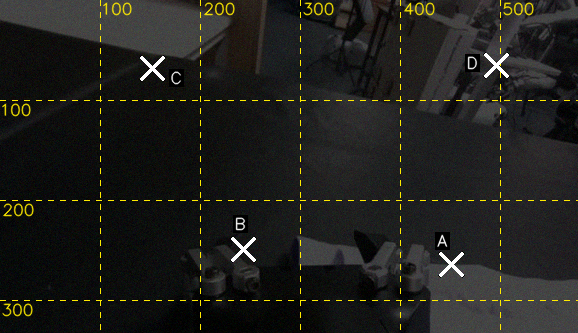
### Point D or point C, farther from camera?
point D

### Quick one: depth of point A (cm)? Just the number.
29.4

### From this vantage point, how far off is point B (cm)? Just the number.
26.7

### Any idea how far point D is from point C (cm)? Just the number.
141.9

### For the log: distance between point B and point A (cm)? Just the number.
20.6

